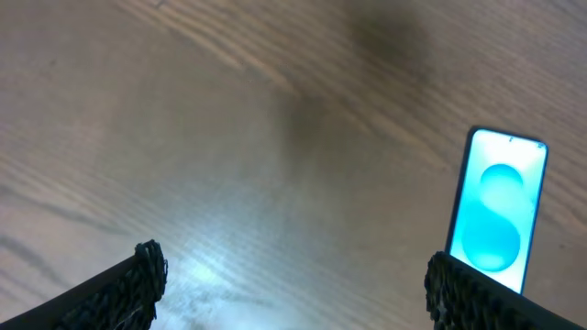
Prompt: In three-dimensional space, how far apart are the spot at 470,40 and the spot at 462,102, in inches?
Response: ~2.5 inches

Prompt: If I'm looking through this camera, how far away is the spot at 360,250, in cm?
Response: Estimated at 27.8 centimetres.

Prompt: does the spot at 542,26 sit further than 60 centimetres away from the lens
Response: nope

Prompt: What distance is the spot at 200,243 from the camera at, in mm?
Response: Maybe 273 millimetres.

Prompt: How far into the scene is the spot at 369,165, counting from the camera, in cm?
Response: Roughly 28.2 centimetres from the viewpoint.

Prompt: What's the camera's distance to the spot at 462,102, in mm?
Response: It's 288 millimetres away.

